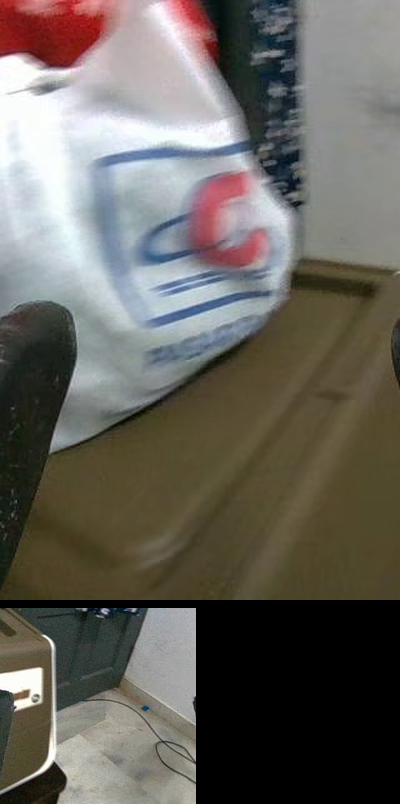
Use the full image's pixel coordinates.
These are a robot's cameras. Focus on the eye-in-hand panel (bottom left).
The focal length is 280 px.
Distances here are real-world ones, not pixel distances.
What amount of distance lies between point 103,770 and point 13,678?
84.3cm

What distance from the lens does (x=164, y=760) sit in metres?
1.252

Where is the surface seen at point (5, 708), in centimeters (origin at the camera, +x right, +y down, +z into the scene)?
(-3.1, 0.1, 9.4)

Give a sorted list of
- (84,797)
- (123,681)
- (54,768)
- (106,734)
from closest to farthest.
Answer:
(54,768) < (84,797) < (106,734) < (123,681)

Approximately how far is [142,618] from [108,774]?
2.525 feet

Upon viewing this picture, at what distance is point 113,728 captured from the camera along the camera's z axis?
1318 millimetres

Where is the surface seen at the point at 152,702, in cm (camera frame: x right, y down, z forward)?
(27.8, -2.1, 149.2)

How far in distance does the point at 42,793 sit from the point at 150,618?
43.79 inches

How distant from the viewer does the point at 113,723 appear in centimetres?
134.8

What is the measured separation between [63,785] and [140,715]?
0.967 metres

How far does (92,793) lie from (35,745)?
687 millimetres

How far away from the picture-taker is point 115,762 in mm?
1167

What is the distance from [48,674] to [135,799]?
31.85 inches

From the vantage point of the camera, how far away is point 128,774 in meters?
1.139

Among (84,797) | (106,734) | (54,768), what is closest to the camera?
(54,768)

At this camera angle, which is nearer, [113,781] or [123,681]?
[113,781]

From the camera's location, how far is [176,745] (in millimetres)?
1346

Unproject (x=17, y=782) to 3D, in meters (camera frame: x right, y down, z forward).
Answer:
(-0.112, 0.106, 0.400)

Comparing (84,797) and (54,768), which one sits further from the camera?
(84,797)

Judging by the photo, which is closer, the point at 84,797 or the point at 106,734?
the point at 84,797

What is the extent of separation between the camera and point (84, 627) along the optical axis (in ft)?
3.708

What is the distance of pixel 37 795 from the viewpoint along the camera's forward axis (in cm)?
48.8

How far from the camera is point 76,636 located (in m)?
1.123
